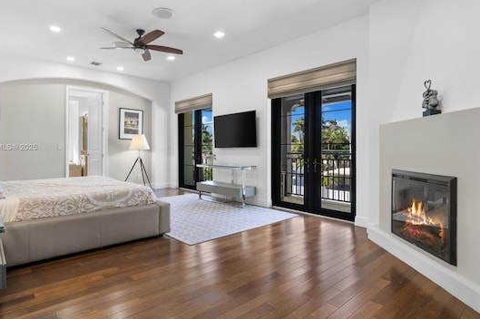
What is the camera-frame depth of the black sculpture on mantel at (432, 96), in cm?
274.0
